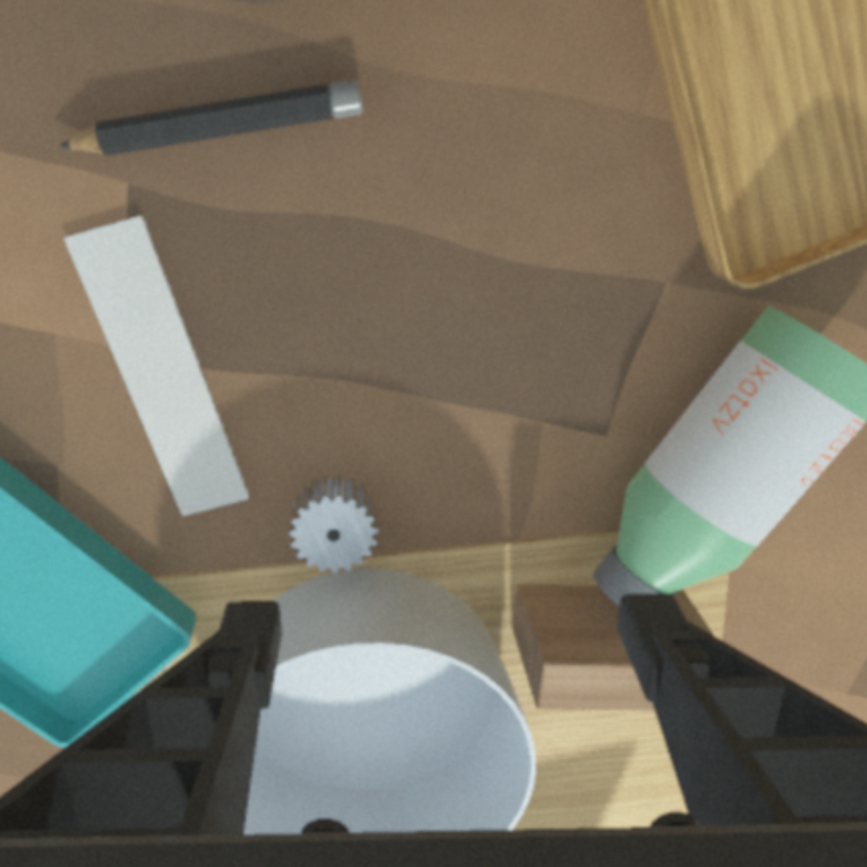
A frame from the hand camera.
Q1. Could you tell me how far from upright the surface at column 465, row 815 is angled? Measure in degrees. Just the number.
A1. 4

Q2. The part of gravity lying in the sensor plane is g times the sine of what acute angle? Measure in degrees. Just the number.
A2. 23

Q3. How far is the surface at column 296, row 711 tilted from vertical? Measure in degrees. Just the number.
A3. 90

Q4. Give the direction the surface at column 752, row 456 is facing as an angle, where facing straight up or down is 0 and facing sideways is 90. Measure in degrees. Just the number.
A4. 27

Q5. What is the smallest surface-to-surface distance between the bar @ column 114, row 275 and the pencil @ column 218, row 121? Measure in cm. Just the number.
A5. 2.1

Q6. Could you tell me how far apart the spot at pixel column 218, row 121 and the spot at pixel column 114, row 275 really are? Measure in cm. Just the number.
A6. 6.7

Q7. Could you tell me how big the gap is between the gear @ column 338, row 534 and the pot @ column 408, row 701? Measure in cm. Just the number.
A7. 0.8

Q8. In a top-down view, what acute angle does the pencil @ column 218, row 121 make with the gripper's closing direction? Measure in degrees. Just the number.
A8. 8

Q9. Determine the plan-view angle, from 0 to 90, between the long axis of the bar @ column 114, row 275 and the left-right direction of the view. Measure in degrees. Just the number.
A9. 76

